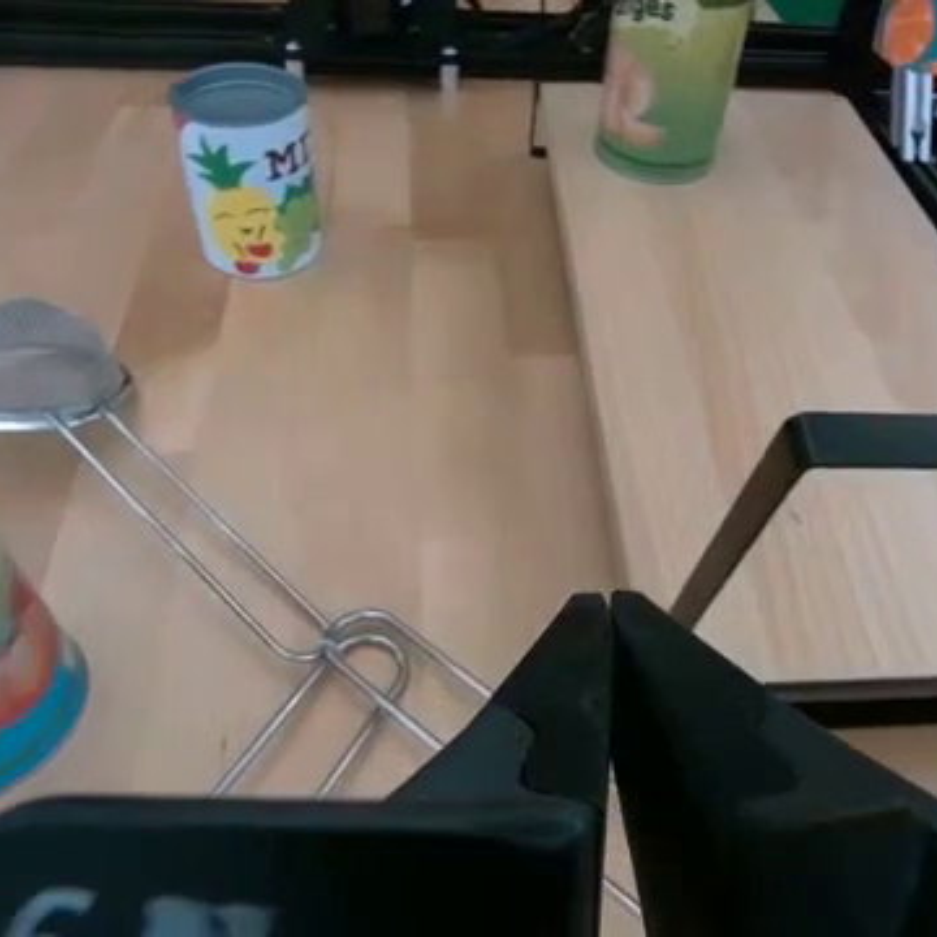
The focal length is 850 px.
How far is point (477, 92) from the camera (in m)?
0.600
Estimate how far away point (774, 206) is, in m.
0.442
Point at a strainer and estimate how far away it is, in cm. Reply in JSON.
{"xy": [27, 376], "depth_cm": 34.3}
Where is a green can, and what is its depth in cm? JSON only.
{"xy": [667, 66], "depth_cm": 40.3}
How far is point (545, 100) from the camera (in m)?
0.504
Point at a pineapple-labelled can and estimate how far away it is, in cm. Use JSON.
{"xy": [240, 102], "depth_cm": 39.5}
